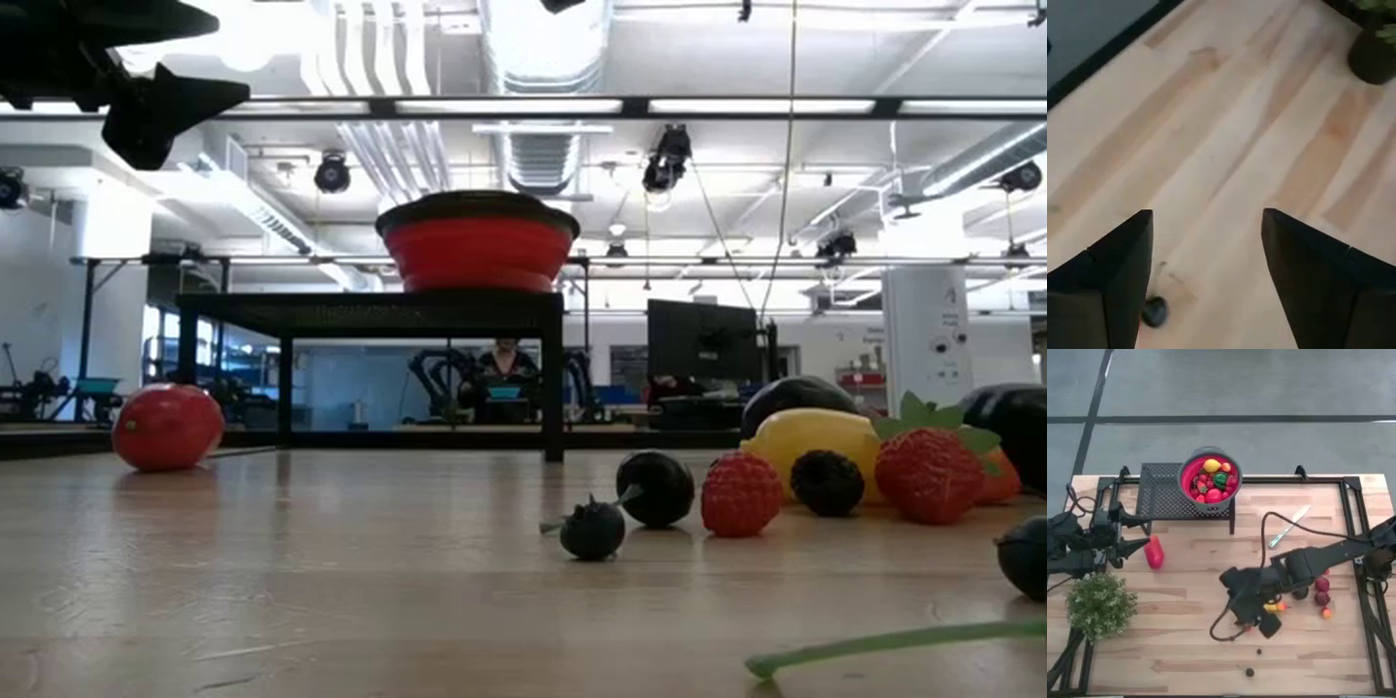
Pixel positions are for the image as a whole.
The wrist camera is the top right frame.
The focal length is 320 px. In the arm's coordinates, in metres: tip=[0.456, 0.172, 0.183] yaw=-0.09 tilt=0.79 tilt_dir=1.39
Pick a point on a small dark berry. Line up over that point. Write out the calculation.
Small dark berry: at (1154, 310)
Spot straight below the gripper: (1176, 281)
Offset right in the image: about -0.018 m
Offset up in the image: about -0.025 m
Image right, in the arm's axes = (cos(yaw), sin(yaw)) = (cos(-0.09), sin(-0.09)) = (0.996, -0.090)
Image up, in the arm's axes = (-sin(yaw), cos(yaw)) = (0.090, 0.996)
Move = offset right * image right + offset up * image up = -0.018 * (0.996, -0.090) + (-0.025) * (0.090, 0.996) = (-0.020, -0.023) m
Target = tip + move = (0.456, 0.172) + (-0.020, -0.023) = (0.436, 0.149) m
Distance to move = sqrt((-0.020)^2 + (-0.023)^2) = 0.030 m
Lined up already (within 0.02 m)? 0.030 >= 0.02, so no
